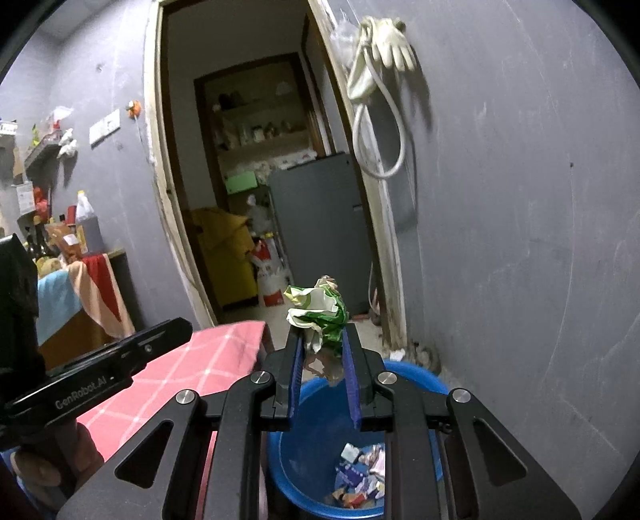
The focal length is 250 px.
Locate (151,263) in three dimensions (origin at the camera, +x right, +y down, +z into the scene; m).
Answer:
(-0.599, -0.008, 0.743)

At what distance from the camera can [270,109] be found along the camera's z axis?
1.778m

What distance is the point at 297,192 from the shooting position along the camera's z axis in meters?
1.107

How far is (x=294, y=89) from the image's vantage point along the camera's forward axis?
173.0 centimetres

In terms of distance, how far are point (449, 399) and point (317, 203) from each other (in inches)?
44.53

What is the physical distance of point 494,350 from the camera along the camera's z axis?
1.664ft

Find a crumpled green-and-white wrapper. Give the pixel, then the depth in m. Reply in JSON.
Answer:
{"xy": [318, 307], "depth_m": 0.123}

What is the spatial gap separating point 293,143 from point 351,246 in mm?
1217

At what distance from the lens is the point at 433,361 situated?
83.5 centimetres

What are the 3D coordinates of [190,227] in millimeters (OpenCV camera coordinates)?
(-483, -145, 836)

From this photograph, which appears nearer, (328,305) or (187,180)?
(328,305)

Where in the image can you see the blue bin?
(415, 379)

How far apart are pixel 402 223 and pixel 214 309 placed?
0.777m

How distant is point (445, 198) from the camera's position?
0.607 meters

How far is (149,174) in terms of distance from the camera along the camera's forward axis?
2.189ft

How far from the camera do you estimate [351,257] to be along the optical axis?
1.232 m

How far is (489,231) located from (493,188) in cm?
10.3

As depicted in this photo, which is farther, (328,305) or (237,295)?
(237,295)
